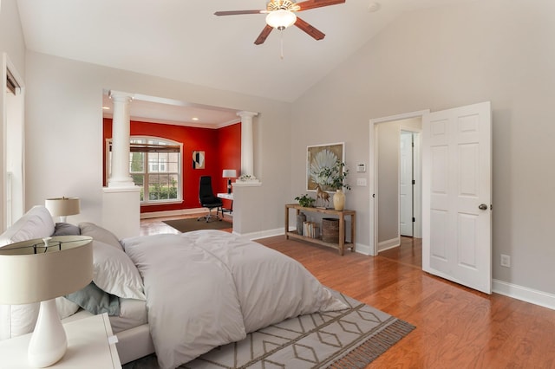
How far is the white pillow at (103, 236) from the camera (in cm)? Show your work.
Edges: (78, 225), (120, 242)
True size ~ 36.5 cm
Apparent size = sqrt((120 - 78)**2 + (242 - 225)**2) = 45 px
Focal length ~ 280 px
Distance = focal length * true size / apparent size = 280 * 36.5 / 45 = 227.1 cm
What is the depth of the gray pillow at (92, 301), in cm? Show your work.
Edges: (77, 291), (119, 315)
True size ~ 28.1 cm
Apparent size = sqrt((119 - 77)**2 + (315 - 291)**2) = 48 px
Distance = focal length * true size / apparent size = 280 * 28.1 / 48 = 163.9 cm
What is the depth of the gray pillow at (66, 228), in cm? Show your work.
Edges: (54, 229), (79, 229)
True size ~ 20.0 cm
Apparent size = 79 - 54 = 25 px
Distance = focal length * true size / apparent size = 280 * 20.0 / 25 = 224.0 cm
